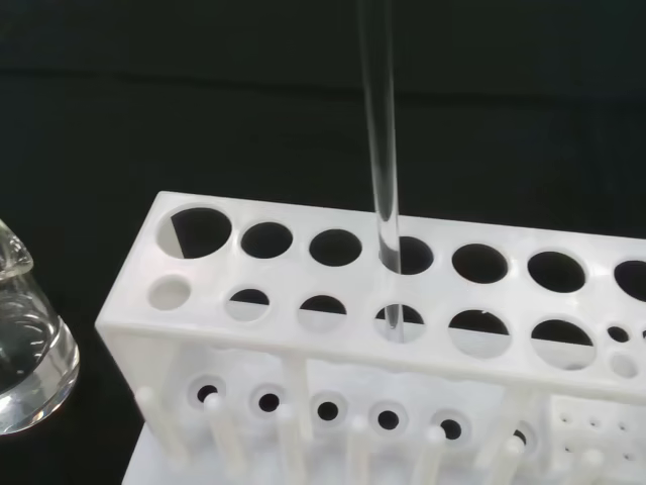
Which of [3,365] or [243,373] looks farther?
[243,373]

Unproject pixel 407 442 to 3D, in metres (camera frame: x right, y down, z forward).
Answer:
(0.037, 0.090, 0.279)

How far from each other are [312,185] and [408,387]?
15.3cm

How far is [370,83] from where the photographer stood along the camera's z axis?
6.79 inches

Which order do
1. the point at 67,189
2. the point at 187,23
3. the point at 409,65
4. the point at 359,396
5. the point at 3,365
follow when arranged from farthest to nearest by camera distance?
the point at 187,23, the point at 409,65, the point at 67,189, the point at 359,396, the point at 3,365

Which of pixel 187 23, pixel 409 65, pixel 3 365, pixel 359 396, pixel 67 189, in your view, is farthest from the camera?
pixel 187 23

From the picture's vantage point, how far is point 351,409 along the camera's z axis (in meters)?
0.290

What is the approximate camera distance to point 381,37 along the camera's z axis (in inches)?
6.37

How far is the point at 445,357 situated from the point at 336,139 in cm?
24.0

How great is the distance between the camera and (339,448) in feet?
0.908

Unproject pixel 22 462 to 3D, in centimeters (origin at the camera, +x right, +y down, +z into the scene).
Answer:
(-13.8, 10.0, 28.4)

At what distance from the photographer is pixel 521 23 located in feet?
1.670

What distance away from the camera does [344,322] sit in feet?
0.734

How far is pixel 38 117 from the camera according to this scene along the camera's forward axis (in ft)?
1.474

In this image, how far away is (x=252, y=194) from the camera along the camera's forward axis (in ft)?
1.285

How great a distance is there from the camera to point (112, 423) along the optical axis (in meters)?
0.295

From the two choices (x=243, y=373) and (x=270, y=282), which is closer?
(x=270, y=282)

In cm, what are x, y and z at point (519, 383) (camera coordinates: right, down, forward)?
(6.5, 4.7, 20.9)

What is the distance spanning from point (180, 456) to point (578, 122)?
0.333 m

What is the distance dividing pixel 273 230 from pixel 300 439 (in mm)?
86

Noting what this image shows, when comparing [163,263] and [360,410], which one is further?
[360,410]

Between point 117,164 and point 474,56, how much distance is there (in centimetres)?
28.0

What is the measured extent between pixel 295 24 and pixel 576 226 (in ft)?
0.953
